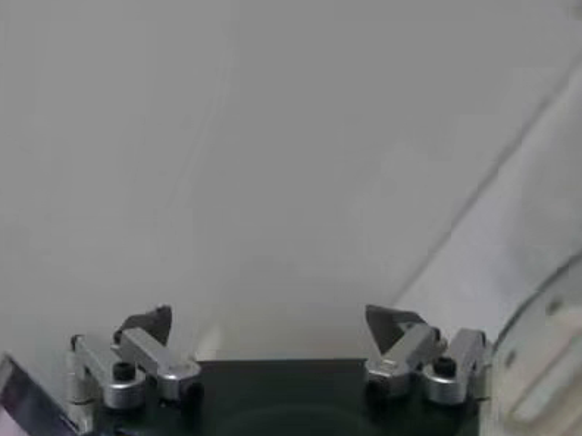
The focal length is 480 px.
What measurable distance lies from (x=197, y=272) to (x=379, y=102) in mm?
346

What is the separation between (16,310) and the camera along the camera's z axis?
73.7cm

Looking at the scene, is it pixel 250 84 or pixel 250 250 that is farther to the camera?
pixel 250 250

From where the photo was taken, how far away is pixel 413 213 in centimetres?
65.7

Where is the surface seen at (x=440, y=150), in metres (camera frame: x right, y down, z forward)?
(0.188, -0.086, 0.631)

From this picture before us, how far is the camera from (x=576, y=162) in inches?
19.23

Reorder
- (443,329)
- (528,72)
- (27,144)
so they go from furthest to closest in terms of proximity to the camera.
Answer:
(27,144)
(528,72)
(443,329)

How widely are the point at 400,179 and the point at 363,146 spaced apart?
66 millimetres

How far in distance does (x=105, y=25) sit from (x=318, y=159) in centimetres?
33.1

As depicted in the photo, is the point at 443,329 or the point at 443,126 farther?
the point at 443,126

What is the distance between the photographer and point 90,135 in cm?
64.9

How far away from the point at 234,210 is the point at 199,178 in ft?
0.218

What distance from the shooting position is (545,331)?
0.290 meters

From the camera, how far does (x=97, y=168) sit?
662mm

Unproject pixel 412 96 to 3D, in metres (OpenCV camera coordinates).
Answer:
(0.150, -0.152, 0.613)

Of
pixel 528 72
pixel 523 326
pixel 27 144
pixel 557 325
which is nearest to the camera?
pixel 557 325

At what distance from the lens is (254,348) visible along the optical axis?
73.0 centimetres

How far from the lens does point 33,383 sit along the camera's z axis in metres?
0.763

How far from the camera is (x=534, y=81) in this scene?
60.0 cm

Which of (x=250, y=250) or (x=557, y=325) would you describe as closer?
(x=557, y=325)

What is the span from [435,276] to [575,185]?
0.668 ft

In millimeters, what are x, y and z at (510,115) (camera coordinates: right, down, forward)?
(268, -126, 613)

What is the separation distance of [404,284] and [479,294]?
0.177m
